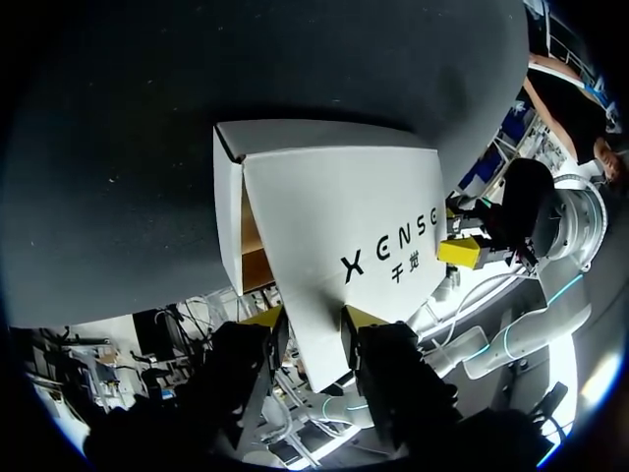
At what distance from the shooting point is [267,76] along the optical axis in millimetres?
87

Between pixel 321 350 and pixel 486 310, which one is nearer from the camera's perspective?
pixel 321 350

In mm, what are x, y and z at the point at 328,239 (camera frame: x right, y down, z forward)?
(6, 4, 108)

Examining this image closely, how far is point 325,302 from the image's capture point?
0.113m

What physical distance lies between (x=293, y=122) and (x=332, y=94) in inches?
1.45

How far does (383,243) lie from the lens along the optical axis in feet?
0.452

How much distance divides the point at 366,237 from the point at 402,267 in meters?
0.059

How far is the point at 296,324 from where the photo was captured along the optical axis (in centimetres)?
10.3

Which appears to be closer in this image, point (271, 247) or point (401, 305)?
point (271, 247)

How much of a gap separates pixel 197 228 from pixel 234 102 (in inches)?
3.91

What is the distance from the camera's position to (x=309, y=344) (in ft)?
0.360

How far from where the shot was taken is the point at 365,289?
132 millimetres

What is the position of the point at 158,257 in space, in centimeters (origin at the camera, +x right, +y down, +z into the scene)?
(-13.4, 2.2, 13.8)

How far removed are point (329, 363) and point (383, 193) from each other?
0.399ft

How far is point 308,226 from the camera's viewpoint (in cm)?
9.8

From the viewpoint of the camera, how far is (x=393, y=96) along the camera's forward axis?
141 mm

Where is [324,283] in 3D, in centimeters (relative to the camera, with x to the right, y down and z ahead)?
(0.5, 2.9, 11.0)

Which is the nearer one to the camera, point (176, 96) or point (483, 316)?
point (176, 96)

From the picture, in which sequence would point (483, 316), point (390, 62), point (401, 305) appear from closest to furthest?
1. point (390, 62)
2. point (401, 305)
3. point (483, 316)

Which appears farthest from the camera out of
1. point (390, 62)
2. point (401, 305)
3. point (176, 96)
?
point (401, 305)

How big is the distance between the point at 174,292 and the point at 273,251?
0.181m

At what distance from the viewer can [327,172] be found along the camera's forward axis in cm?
9.9

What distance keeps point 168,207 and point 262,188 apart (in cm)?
8.5
